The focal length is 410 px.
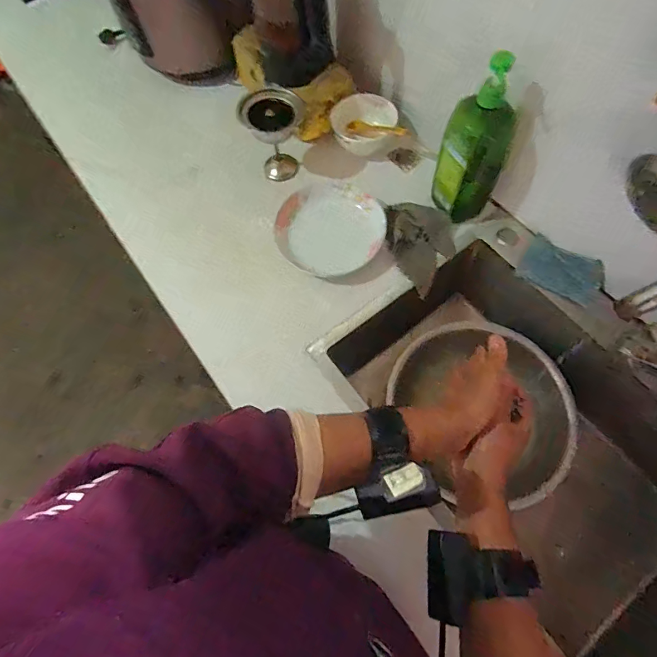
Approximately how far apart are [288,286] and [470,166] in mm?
354

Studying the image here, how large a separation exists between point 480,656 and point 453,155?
23.71 inches

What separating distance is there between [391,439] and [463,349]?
41.4cm

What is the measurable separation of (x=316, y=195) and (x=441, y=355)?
0.372 m

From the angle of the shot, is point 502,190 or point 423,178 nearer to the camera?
point 502,190

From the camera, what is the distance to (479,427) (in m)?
0.425

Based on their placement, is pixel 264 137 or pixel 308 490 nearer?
pixel 308 490

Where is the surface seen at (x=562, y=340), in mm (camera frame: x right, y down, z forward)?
(408, 18, 706)

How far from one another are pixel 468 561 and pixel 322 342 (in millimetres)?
375

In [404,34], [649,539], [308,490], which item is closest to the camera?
[308,490]

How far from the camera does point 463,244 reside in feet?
2.344

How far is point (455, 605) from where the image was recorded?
365 mm

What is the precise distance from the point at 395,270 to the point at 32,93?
1.486 meters

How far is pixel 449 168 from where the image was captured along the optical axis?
25.01 inches

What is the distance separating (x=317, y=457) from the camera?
355 mm

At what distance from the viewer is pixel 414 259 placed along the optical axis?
0.704m

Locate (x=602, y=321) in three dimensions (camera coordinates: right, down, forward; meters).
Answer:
(0.438, -0.013, 0.645)

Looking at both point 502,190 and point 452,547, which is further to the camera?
point 502,190

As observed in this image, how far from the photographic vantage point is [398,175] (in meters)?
0.793

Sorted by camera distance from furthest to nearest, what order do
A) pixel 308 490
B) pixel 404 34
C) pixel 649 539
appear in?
1. pixel 404 34
2. pixel 649 539
3. pixel 308 490

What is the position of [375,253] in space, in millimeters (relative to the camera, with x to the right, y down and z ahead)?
(82, -132, 702)

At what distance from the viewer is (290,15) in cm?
65.4

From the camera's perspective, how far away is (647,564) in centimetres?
62.2
